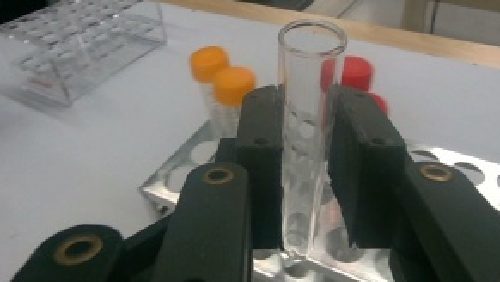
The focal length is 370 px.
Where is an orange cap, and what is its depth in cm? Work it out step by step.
Location: (234, 83)
Edges: (215, 86), (253, 86)
Span in pixels = 253 - 215 = 38 px
Actual span ≈ 1.8 cm
Depth = focal length * actual span / span in pixels = 370 * 1.8 / 38 = 17.5 cm
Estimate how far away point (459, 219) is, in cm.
6.2
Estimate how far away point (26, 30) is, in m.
0.367
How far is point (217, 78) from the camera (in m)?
0.179
